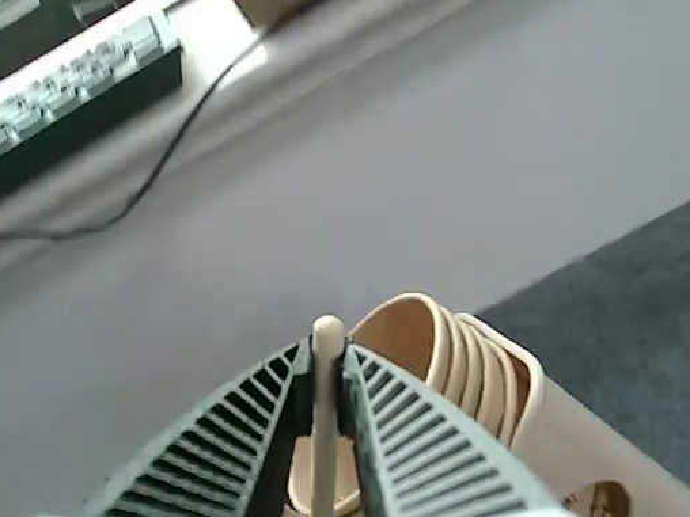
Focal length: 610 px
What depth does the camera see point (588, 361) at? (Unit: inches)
16 in
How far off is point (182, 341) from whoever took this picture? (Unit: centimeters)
43 cm
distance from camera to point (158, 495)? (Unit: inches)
3 in
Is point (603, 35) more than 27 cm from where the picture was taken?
Yes
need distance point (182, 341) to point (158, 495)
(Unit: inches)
14 in
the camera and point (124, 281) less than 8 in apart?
No
